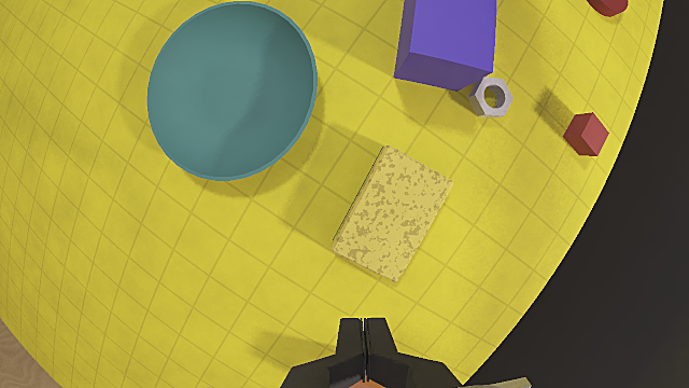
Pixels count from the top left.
Operator: Relative to the hand, does the sponge seen at column 391, row 213 fall on the left or right?
Robot: Right
Operator: How much does the wrist need to advance for the fingertips to be even with the bowl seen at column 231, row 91? (Unit: cm)
Robot: Approx. 13.2 centimeters
Operator: Distance and direction, both horizontal and vertical, from the gripper's aim to the block seen at column 586, row 134? (Unit: cm)
Robot: Right: 21.0 centimeters, up: 10.5 centimeters
Operator: Should the TCP slide left or right to align with the nut?
Robot: Right
Operator: Which one is the hand closer to, the surface at column 327, row 265 or the surface at column 234, row 27?
Robot: The surface at column 327, row 265
